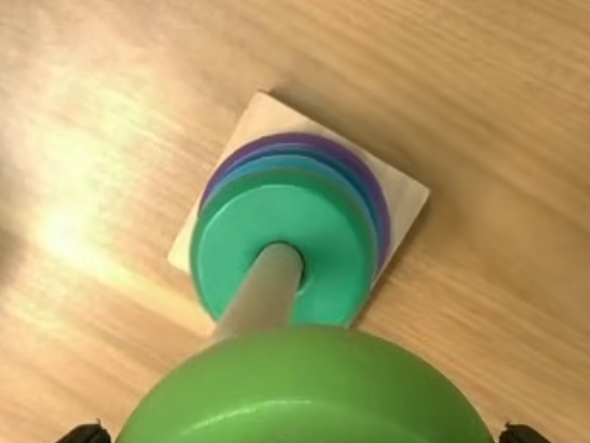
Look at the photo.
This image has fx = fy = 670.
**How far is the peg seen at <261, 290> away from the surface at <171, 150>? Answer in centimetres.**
Roughly 15.6 centimetres.

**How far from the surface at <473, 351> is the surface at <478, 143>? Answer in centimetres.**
About 9.6 centimetres apart.

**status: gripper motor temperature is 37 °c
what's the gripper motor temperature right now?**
the gripper motor is at 37 °c.

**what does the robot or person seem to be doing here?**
it looks like rings are being stacked onto a wooden peg.

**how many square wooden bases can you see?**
there is one square wooden base.

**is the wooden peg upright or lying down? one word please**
upright

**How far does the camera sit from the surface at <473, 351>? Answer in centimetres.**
30.5 centimetres.

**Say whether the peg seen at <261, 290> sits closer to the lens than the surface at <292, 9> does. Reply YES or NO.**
YES

